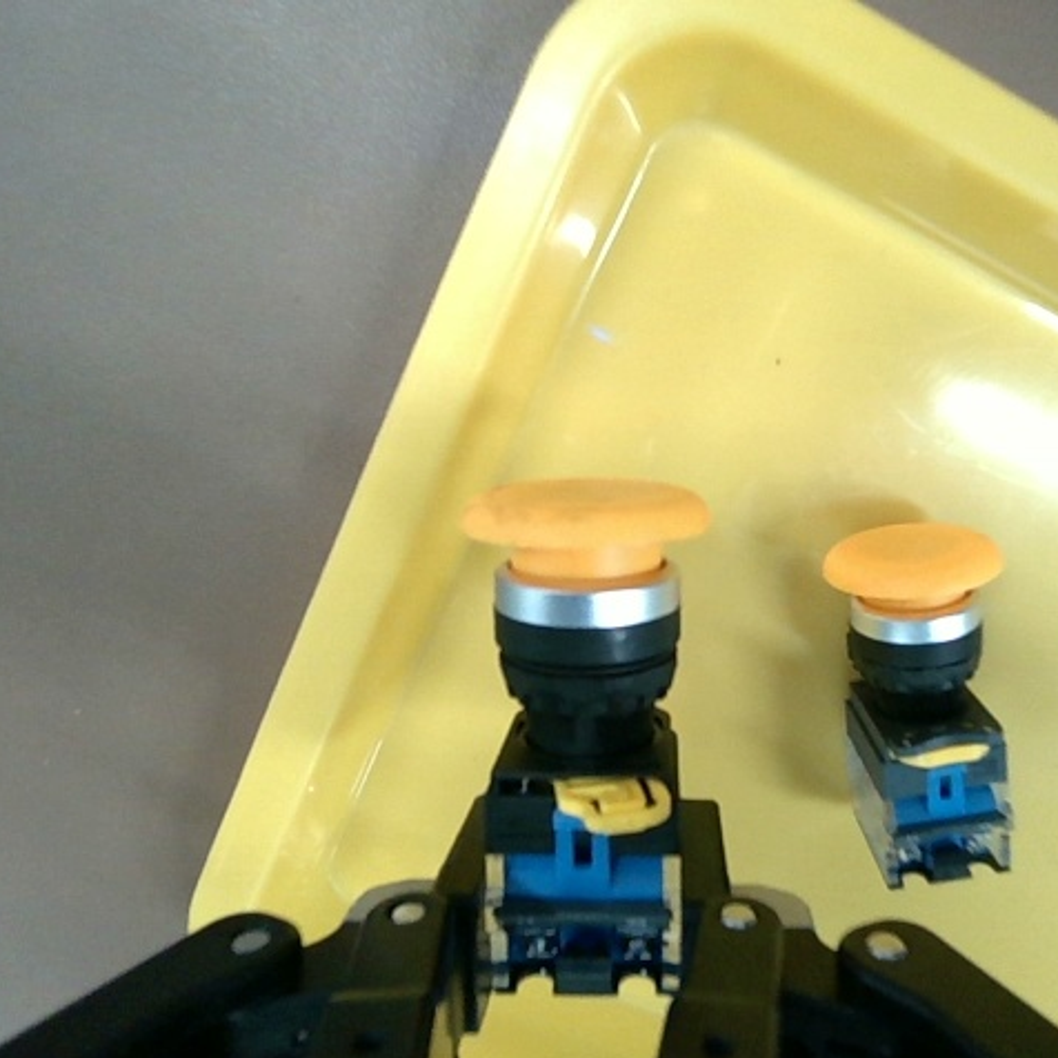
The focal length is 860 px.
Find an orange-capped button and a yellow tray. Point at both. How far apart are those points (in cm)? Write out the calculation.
Orange-capped button: pixel (910, 567), depth ≈ 18.7 cm
Yellow tray: pixel (781, 267), depth ≈ 19.4 cm
Offset in the image plane ≈ 7.3 cm
Depth offset = 19.4 - 18.7 = 0.7 cm
Straight-line distance = sqrt(offset in the image plane^2 + depth offset^2) = sqrt(7.3^2 + 0.7^2) = 7.3 cm
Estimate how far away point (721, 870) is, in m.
0.132
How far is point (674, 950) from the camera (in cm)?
12.9
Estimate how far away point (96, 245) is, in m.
0.187
